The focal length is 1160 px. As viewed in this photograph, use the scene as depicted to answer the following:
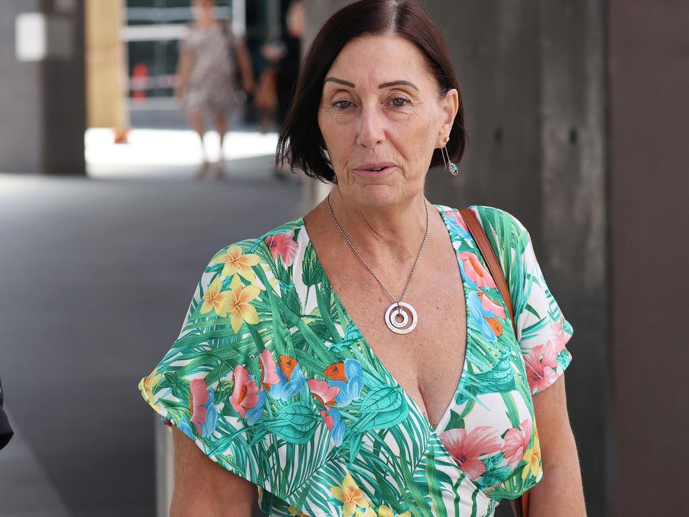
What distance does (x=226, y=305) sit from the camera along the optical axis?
7.06ft

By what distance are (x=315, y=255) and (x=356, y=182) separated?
169mm

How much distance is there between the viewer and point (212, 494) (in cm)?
213

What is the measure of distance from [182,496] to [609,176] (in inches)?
85.7

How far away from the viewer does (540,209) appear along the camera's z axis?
423 centimetres

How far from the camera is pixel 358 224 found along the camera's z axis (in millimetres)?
2359

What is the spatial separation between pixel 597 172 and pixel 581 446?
0.99 m

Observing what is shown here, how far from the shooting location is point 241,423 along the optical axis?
212 centimetres

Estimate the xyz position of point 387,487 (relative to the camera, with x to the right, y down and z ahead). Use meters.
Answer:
(0.08, 0.42, 2.12)

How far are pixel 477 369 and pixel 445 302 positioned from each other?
0.16 meters

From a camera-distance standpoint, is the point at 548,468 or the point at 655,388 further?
the point at 655,388

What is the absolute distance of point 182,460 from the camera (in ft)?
7.04

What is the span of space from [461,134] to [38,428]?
3597 millimetres

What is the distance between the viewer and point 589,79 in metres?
3.88

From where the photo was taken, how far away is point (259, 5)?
35.5 metres

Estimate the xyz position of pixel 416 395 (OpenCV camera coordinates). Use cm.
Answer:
(13, 26, 219)

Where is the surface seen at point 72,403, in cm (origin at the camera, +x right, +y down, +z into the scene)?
(-137, 73, 587)

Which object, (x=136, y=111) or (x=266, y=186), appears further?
(x=136, y=111)

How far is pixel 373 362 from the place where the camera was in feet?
7.14

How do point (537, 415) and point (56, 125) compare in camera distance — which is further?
point (56, 125)

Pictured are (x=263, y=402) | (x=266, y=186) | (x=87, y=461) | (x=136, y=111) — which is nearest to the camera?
(x=263, y=402)

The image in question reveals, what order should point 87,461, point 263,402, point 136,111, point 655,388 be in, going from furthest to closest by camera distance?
point 136,111, point 87,461, point 655,388, point 263,402

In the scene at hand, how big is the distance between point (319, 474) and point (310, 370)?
19cm
